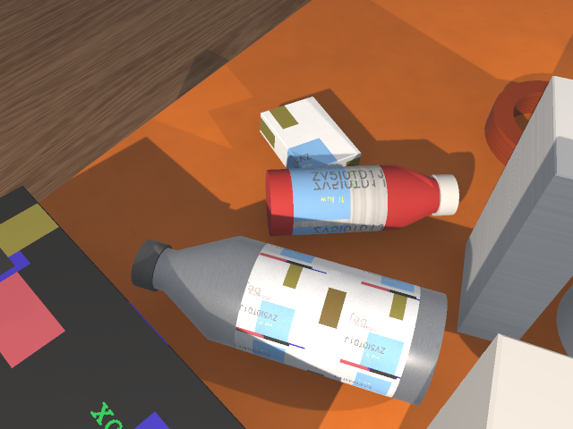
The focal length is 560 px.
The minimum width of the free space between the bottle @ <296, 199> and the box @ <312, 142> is 0.5 centimetres.
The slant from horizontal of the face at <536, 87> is 0 deg.
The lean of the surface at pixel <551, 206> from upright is 0 deg.
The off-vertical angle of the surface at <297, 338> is 33 deg.
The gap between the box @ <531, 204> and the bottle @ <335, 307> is 2.1 centimetres.
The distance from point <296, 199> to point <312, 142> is 8.0 centimetres.
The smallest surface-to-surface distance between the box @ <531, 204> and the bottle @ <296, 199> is 1.7 centimetres.
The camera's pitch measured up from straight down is 39 deg.
